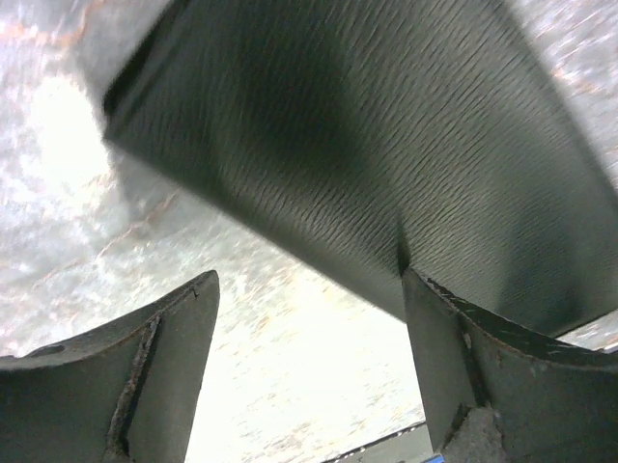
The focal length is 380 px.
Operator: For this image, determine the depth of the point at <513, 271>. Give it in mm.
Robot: The camera is 244 mm from the point at <513, 271>.
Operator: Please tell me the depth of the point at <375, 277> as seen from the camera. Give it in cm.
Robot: 20.9 cm or so.
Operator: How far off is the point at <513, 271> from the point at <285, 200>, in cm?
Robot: It comes to 16.4 cm.
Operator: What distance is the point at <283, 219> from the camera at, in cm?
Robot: The camera is 17.5 cm from the point at <283, 219>.
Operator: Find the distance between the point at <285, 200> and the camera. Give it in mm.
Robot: Its depth is about 171 mm.
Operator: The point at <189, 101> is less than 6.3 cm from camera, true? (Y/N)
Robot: N
